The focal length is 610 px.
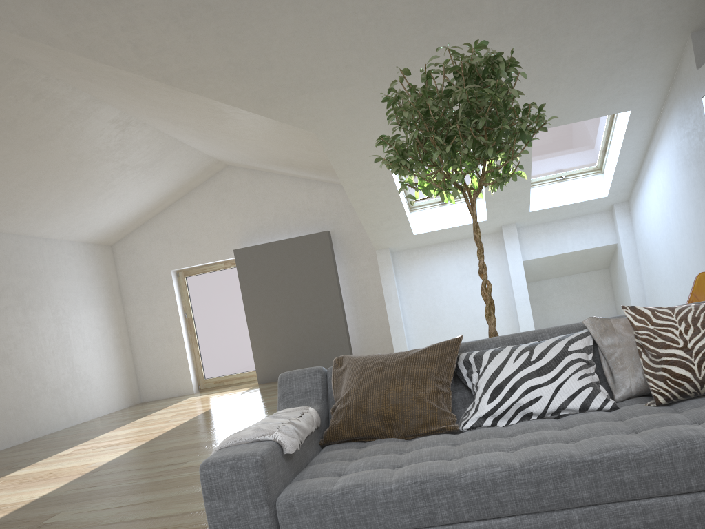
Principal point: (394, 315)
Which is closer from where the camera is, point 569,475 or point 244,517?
point 569,475

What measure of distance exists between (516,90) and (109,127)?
630 centimetres

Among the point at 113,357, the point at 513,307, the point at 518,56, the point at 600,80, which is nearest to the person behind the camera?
the point at 518,56

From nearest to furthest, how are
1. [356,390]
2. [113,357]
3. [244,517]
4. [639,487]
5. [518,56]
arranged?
1. [639,487]
2. [244,517]
3. [356,390]
4. [518,56]
5. [113,357]

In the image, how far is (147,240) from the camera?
10.5 m

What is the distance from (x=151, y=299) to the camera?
10.5m

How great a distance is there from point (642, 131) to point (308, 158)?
4.09m

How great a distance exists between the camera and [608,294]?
9.55 metres

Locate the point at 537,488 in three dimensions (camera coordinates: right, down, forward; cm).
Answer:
(39, 47, 165)

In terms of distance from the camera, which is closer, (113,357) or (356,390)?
(356,390)

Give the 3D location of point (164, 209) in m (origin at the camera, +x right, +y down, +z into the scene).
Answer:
(-3.94, -1.80, 10.44)

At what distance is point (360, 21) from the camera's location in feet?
16.5

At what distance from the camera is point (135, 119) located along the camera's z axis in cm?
747

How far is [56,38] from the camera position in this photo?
15.8 ft

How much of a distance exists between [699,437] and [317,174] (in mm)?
8331

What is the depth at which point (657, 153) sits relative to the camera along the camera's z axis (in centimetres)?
704

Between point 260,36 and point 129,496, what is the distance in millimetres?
3692

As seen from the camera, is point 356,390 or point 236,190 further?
point 236,190

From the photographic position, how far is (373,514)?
1.72 metres

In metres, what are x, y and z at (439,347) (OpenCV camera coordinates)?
(0.17, 0.12, 2.36)

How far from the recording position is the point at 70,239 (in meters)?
9.46

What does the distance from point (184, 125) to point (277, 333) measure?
3720 mm

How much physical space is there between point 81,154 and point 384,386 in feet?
22.4
